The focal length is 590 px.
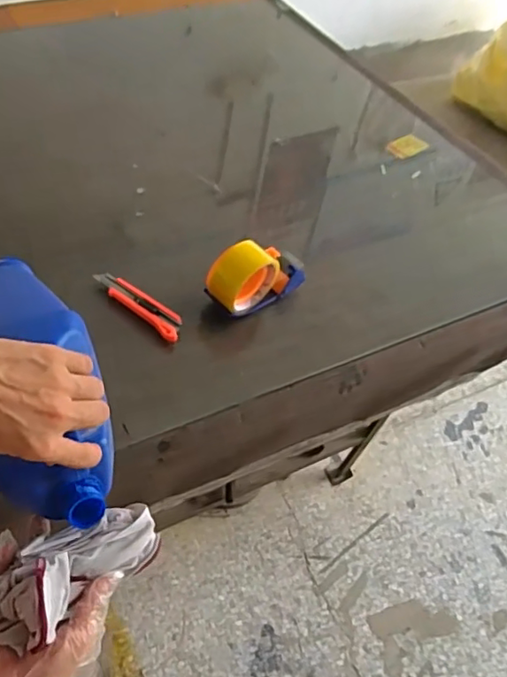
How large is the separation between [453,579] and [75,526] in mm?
1313

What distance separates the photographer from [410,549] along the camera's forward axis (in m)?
1.56

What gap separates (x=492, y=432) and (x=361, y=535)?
60.6 cm

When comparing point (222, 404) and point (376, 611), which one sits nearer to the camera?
point (222, 404)

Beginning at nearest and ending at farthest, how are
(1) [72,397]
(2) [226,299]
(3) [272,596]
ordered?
1. (1) [72,397]
2. (2) [226,299]
3. (3) [272,596]

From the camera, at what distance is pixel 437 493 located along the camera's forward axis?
1.71 meters

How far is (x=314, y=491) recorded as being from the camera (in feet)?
5.30

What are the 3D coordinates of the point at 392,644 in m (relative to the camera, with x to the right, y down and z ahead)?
(0.315, 0.721, 1.385)

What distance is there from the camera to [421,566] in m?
1.54

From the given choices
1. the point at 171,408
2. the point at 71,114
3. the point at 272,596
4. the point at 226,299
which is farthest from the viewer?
the point at 71,114

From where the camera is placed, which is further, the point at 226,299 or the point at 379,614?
the point at 379,614

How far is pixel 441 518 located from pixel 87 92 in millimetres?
1534

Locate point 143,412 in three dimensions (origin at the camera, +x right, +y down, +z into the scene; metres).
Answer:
(-0.141, 0.097, 0.721)

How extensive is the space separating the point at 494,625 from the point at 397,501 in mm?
359

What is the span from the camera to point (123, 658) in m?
1.21

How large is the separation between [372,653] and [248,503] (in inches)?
17.57

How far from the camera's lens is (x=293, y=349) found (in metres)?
0.84

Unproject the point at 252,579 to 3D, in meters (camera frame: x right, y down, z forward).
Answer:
(-0.008, 0.593, 1.408)

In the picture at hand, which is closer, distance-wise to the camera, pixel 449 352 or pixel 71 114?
pixel 449 352

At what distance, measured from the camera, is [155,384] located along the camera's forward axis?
0.77 meters

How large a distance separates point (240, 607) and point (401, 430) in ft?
2.51

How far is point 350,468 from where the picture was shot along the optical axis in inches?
65.48

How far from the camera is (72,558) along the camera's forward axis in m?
0.46
